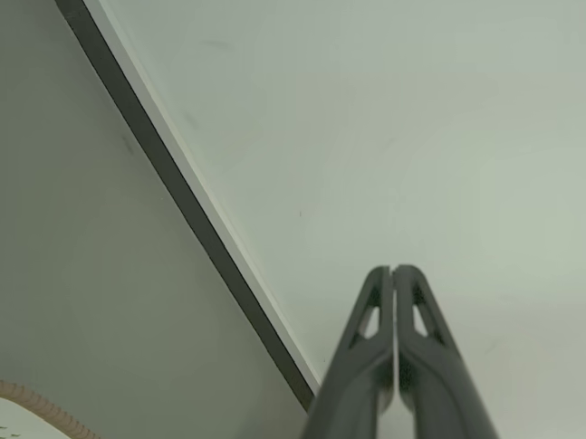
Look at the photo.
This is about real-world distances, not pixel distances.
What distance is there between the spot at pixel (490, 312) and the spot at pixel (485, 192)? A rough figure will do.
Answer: 23 centimetres.
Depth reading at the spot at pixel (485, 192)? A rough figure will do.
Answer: 63 centimetres.
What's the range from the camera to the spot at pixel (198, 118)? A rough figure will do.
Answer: 71 centimetres.
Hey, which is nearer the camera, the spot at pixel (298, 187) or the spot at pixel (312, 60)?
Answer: The spot at pixel (312, 60).
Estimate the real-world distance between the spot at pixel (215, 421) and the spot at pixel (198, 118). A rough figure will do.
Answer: 48 centimetres.
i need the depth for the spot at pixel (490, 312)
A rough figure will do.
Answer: 72 centimetres.
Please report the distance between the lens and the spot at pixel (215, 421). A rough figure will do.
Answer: 74 centimetres.
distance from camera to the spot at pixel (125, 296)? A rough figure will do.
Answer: 66 centimetres.
